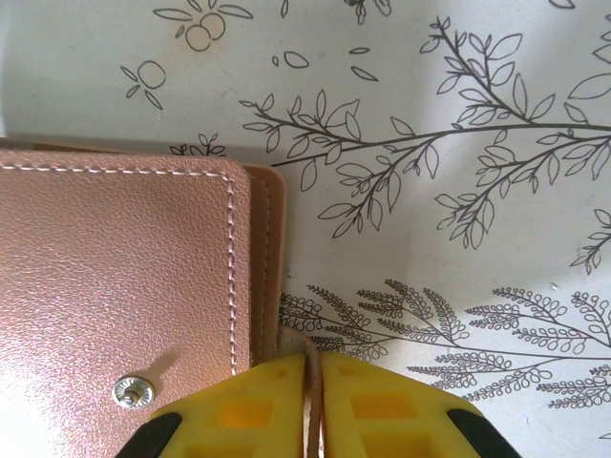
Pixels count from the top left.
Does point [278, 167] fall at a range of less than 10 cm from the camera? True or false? true
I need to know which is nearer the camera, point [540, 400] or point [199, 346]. point [199, 346]
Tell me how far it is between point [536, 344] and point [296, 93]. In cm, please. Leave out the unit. 8.4
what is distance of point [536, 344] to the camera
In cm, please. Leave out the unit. 9.2
